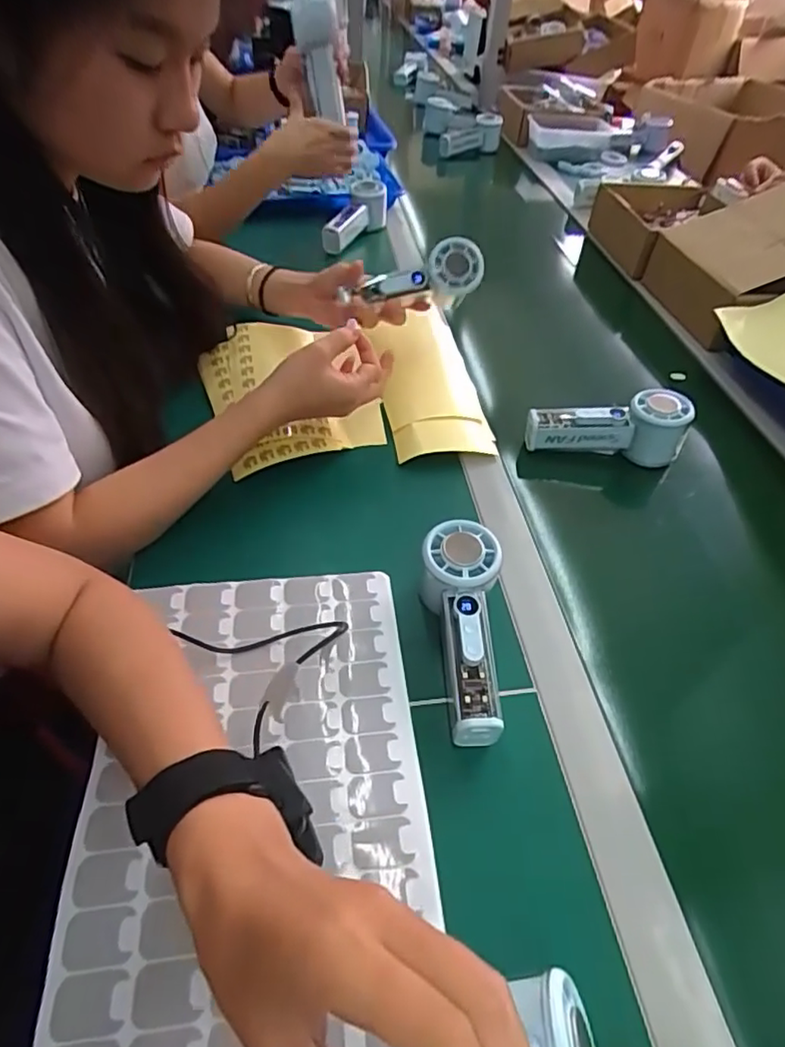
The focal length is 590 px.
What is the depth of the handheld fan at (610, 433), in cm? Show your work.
Edge pixels: (528, 411), (687, 434)
Real size ≈ 16.0 cm
Size in the image = √((687 - 528)² + (434 - 411)²) = 161 px
Distance from the camera = focal length × real size / size in the image = 590 × 16.0 / 161 = 58.6 cm
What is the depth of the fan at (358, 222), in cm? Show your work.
Edge pixels: (381, 181), (328, 255)
Real size ≈ 13.9 cm
Size in the image = √((381 - 328)² + (255 - 181)²) = 91 px
Distance from the camera = focal length × real size / size in the image = 590 × 13.9 / 91 = 90.1 cm
